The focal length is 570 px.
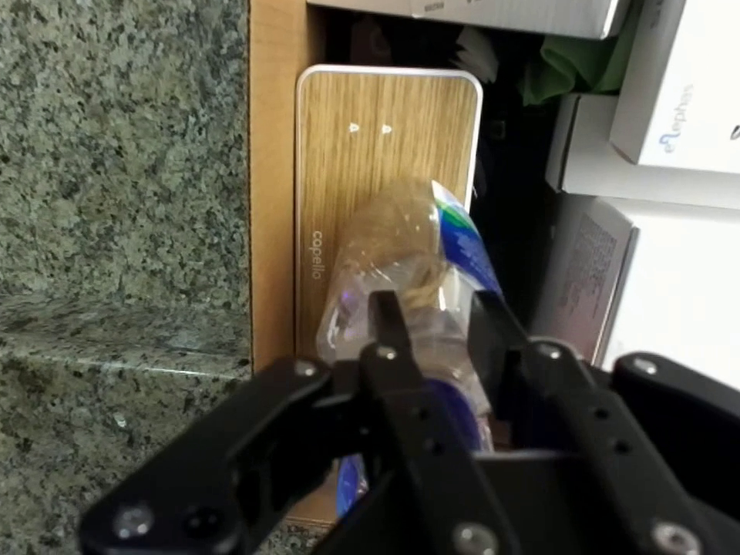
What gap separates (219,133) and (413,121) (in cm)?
23.3

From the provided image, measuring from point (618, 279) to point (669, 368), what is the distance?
0.151m

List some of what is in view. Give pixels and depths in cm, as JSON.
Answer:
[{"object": "white storage box", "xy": [590, 273], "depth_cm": 29.4}, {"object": "wood-grain box", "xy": [396, 130], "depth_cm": 29.6}]

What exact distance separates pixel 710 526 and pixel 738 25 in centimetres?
21.8

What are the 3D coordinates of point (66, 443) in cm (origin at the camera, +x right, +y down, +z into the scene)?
(-24.8, 13.6, 44.9)

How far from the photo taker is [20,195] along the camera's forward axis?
0.496 m

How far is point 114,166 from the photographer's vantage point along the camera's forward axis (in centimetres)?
48.3

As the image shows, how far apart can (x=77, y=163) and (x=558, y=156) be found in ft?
1.309

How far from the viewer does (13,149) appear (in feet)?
1.581

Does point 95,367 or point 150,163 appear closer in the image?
point 95,367

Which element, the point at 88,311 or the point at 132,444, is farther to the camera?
the point at 88,311

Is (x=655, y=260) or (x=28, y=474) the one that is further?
(x=28, y=474)

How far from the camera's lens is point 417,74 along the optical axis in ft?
0.933

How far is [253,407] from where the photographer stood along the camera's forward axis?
0.107 metres

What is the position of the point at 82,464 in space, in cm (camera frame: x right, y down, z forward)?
(-23.8, 15.5, 45.6)

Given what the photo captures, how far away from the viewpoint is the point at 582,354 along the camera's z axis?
29.4 centimetres

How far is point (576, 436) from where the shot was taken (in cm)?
9.6

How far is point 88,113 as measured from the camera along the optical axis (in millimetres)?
468
